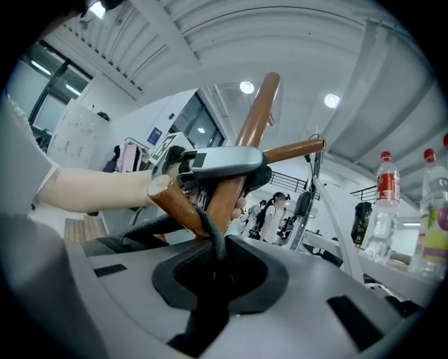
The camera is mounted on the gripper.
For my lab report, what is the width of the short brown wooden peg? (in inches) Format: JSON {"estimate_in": 0.7}
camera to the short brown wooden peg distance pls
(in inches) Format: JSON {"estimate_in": 2.6}
